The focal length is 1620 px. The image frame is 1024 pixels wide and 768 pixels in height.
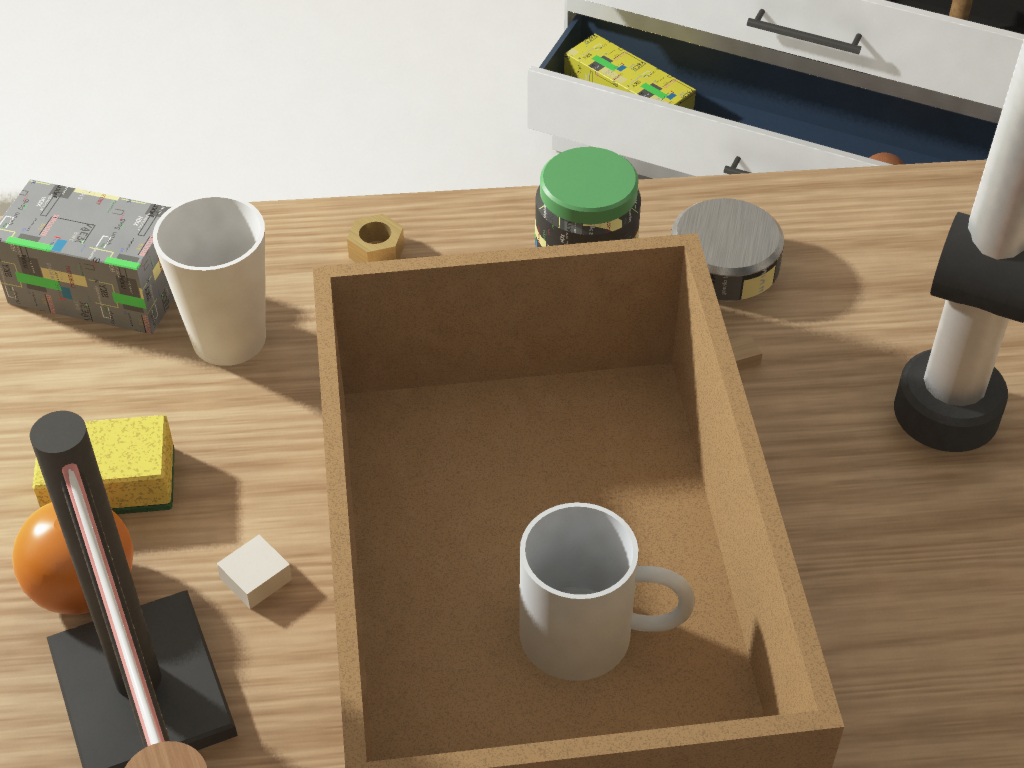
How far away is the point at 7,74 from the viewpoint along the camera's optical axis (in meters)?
2.758

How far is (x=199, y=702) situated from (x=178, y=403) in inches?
10.12

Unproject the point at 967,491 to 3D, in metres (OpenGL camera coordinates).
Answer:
(0.310, -0.073, -1.103)

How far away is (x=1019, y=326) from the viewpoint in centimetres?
120.6

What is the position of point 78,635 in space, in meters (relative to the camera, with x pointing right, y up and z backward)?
(-0.269, -0.156, -1.009)

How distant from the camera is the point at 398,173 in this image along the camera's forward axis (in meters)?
2.587

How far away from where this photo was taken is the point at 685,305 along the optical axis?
3.632 ft

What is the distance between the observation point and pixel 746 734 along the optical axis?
0.845 meters

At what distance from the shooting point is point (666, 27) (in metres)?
2.410

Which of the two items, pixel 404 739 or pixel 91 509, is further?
pixel 404 739

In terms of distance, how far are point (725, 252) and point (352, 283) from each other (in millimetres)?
297

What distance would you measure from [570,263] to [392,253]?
0.200m

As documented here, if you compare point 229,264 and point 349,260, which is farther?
point 349,260

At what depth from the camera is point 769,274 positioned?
121.4cm

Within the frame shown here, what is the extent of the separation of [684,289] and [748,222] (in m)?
0.151

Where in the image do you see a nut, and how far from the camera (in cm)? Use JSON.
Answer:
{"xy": [372, 233], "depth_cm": 126.2}

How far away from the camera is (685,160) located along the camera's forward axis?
7.805 feet

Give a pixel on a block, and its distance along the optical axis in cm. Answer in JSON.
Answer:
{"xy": [254, 571], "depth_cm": 103.9}

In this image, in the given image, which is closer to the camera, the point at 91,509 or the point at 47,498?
the point at 91,509
